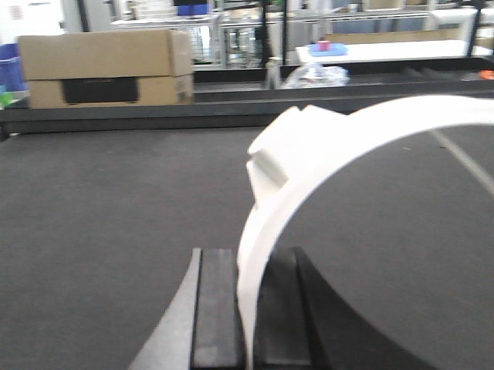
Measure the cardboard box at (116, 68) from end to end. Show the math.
True size ≈ 47.7 cm
Edges: (22, 71), (192, 66)
Apparent size = sqrt((192 - 22)^2 + (71 - 66)^2) = 170 px
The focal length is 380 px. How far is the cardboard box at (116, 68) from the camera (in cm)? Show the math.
Depth = focal length * true size / apparent size = 380 * 47.7 / 170 = 106.6 cm
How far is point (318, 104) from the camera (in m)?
1.095
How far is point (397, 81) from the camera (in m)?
1.664
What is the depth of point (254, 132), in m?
1.091
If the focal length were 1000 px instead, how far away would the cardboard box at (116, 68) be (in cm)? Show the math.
Depth = focal length * true size / apparent size = 1000 * 47.7 / 170 = 280.6 cm
